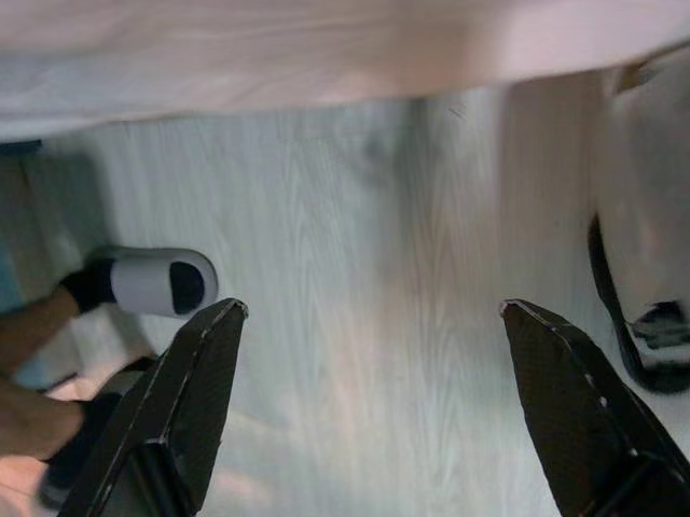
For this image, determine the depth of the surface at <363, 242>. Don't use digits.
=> Fifty-seven centimetres.
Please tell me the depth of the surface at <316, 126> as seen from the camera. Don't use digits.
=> Fifty-six centimetres.
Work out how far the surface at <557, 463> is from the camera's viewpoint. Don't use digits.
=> Eight centimetres.
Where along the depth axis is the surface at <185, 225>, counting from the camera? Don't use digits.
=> Seventy centimetres.
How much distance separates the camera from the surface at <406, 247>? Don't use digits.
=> Fifty-five centimetres.
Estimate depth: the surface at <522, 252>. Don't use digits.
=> Forty-nine centimetres.
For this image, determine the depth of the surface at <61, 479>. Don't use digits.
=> Fifty-seven centimetres.
